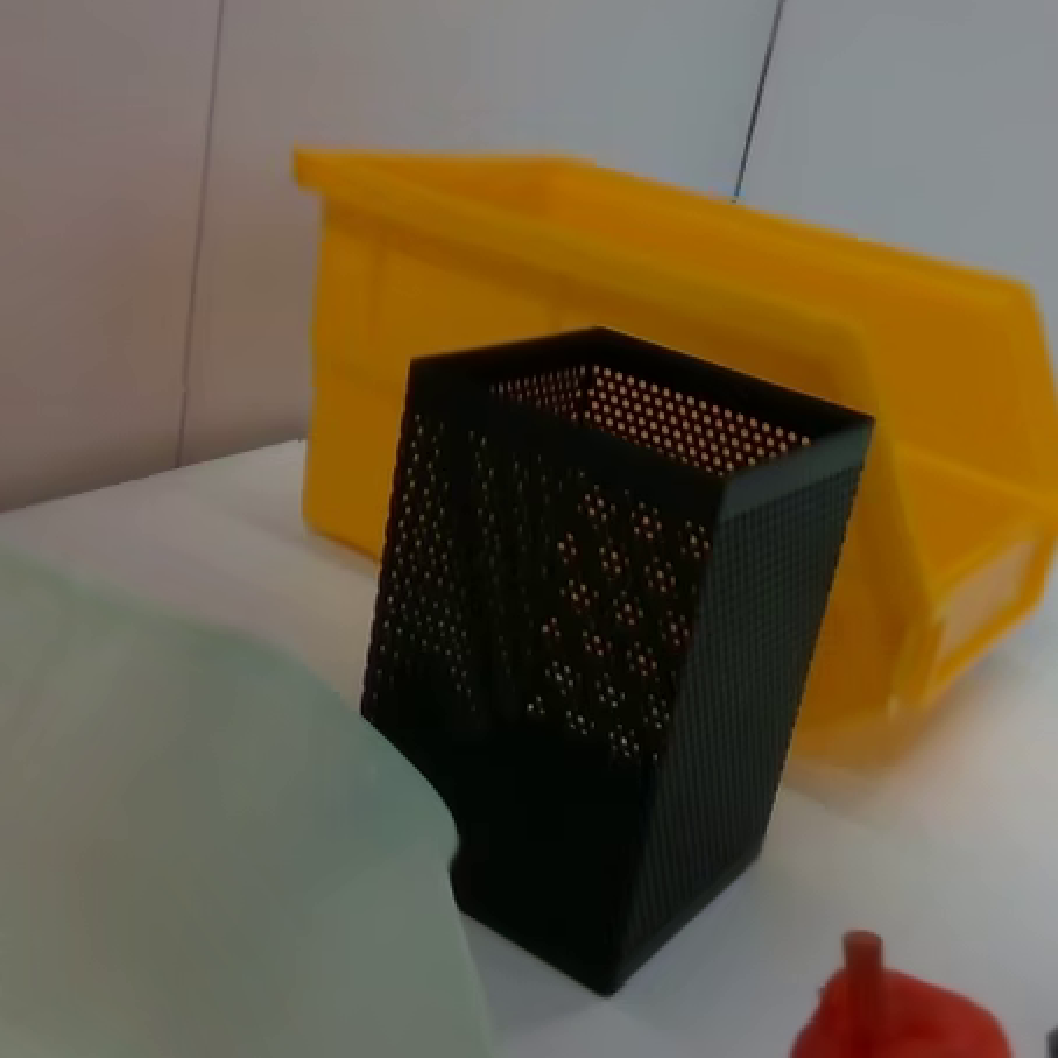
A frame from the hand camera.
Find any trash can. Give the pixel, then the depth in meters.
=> (784, 360), 0.34 m
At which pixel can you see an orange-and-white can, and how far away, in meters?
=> I don't see an orange-and-white can.
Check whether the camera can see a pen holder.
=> Yes
